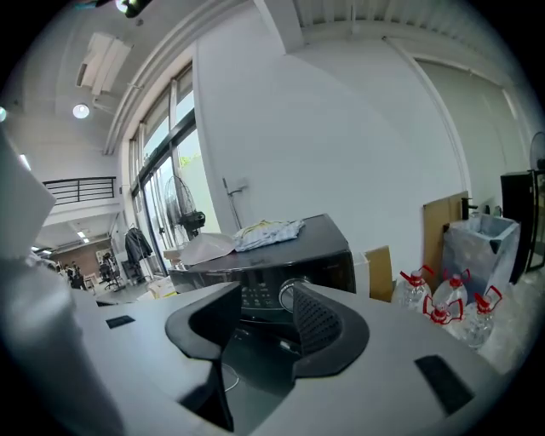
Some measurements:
The direct distance between the spot at pixel (290, 278) and the dial near (288, 295) works out to 2.8 centimeters.
Checking the dial near (288, 295) against the spot at pixel (386, 217), the farther from the camera turns out to be the spot at pixel (386, 217).
Comparing the spot at pixel (289, 244) and the spot at pixel (266, 214), the smaller distance from the camera belongs to the spot at pixel (289, 244).
